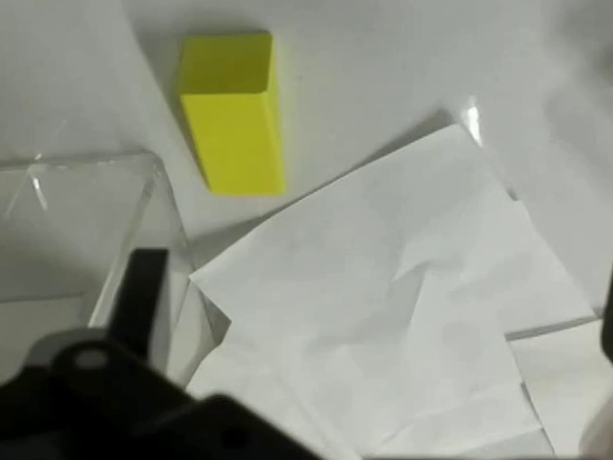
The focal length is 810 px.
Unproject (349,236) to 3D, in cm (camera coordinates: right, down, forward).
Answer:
(1.6, 0.2, 31.6)

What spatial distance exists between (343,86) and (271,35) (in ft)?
0.10

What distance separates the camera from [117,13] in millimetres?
266

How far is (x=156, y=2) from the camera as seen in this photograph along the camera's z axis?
0.863 feet

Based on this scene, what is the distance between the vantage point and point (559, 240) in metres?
0.31

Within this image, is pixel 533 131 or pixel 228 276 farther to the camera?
pixel 228 276

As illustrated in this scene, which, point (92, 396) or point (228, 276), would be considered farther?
point (228, 276)

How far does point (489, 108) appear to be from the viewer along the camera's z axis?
279mm

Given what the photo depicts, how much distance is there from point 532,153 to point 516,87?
0.03 metres

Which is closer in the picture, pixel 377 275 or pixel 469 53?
pixel 469 53

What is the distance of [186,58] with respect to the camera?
26.7cm

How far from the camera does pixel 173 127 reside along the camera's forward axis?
29.3 centimetres

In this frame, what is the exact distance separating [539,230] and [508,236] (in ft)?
0.04

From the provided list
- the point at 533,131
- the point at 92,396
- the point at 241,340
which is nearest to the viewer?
the point at 92,396

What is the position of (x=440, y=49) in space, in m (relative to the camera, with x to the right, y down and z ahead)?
(0.043, -0.059, 0.268)

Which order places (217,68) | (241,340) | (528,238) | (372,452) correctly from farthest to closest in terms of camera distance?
(372,452) > (241,340) > (528,238) > (217,68)

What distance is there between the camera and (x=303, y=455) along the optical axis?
0.298 feet

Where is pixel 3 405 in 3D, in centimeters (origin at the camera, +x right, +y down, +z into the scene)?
(-4.1, 2.4, 10.9)

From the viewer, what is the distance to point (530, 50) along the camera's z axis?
26.6 cm

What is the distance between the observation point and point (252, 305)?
0.34 metres

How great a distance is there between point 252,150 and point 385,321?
0.10 m

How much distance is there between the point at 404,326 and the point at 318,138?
93mm

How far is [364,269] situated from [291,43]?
0.324 feet
